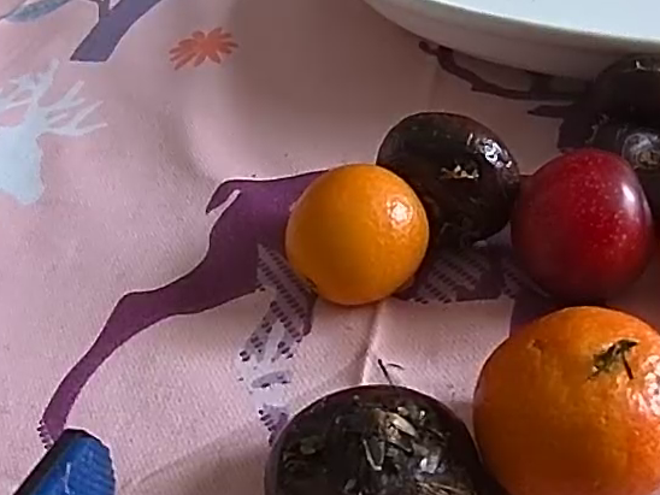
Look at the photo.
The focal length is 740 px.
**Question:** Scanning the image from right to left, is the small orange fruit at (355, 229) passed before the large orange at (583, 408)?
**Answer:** No

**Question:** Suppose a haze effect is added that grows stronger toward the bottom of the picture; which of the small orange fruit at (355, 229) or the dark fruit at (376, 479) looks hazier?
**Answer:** The dark fruit

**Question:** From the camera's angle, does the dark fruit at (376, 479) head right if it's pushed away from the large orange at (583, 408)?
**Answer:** No

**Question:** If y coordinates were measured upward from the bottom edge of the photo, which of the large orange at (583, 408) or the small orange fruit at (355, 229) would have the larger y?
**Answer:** The small orange fruit

